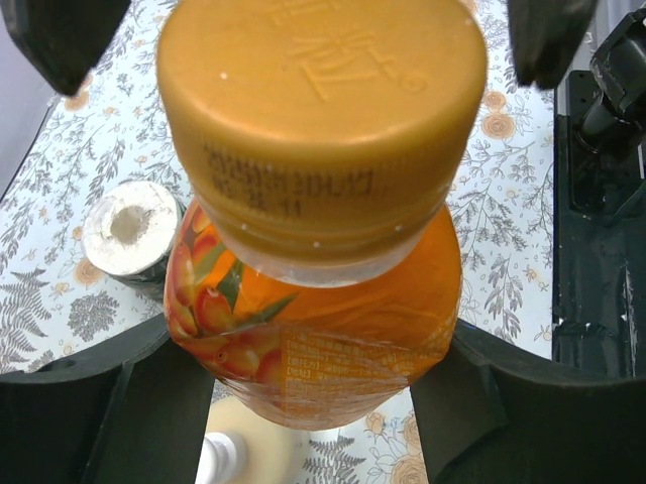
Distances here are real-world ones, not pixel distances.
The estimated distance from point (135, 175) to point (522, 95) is 51.3 cm.
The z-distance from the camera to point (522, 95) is 49.7 cm.
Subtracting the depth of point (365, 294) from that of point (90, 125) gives 50.4 cm.
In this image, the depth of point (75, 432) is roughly 5.8 cm.
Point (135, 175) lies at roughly 52.8 cm from the camera.
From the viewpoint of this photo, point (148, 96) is 58.3 cm away.
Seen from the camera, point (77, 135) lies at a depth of 57.2 cm.
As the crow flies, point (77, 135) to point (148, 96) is 11.8 cm.
